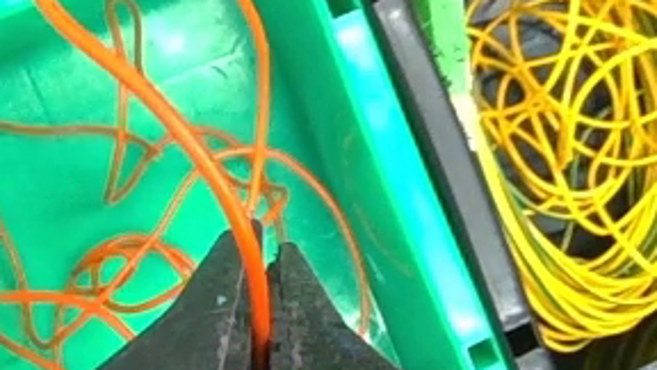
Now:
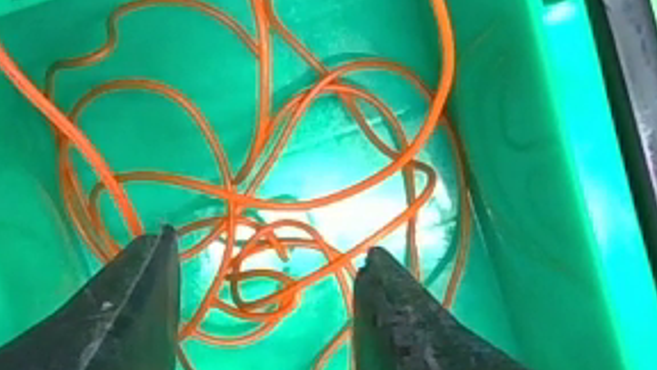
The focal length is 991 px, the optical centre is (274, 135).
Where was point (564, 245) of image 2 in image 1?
[384, 213]
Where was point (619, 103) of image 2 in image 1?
[401, 89]
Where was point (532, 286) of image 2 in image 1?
[383, 272]
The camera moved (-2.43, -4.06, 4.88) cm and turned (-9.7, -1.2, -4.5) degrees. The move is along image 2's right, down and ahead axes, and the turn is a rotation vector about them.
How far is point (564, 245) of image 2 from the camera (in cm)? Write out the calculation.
Same point in image 1: (384, 213)
Lens distortion: small
Without the rotation = (384, 213) rotated by (9.7, 1.2, 4.5) degrees = (405, 54)
Shift in y = 54 − 245 = -191 px
Pixels from centre = 54 − 135 = -81 px
Depth = (focal length × move down − pixels from centre × move ahead) ÷ shift = (991 × (-4.06) − (-81) × 4.88) ÷ (-191) = (-4023.46 − (-395.28)) ÷ (-191) = -3628.18 ÷ (-191) = 19.0 cm
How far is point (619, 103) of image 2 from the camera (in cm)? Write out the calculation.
Same point in image 1: (401, 89)
Lens distortion: small
Without the rotation = (401, 89) rotated by (9.7, 1.2, 4.5) degrees = (435, -71)
Shift in x = 435 − 619 = -184 px
Pixels from centre = 435 − 274 = 161 px
Depth = (focal length × move right − pixels from centre × move ahead) ÷ shift = (991 × (-2.43) − 161 × 4.88) ÷ (-184) = (-2408.13 − 785.68) ÷ (-184) = -3193.81 ÷ (-184) = 17.4 cm
